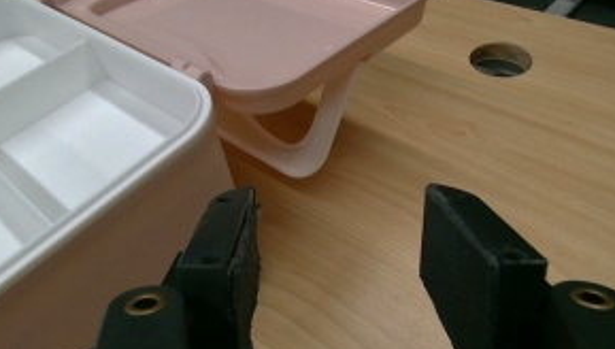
Q1. The spot at pixel (596, 194) from the looped carry handle @ (309, 139), distance?
A1. It's about 183 millimeters.

Q2. What's the distance from my viewpoint to the looped carry handle @ (309, 139)?
A2. It's 271 millimeters away.

Q3. What's the camera's distance to the spot at pixel (526, 94)?
A3. The spot at pixel (526, 94) sits about 358 millimeters away.

Q4. What's the camera's distance to the spot at pixel (596, 194)?
A4. Roughly 289 millimeters from the viewpoint.

Q5. Between the spot at pixel (601, 218) and the spot at pixel (188, 67), which is further from where the shot was taken?
A5. Looks like the spot at pixel (601, 218).

Q6. please estimate depth for the spot at pixel (307, 256)
A6. Approximately 283 millimeters.

Q7. depth of the spot at pixel (303, 213)
A7. It's about 306 millimeters away.

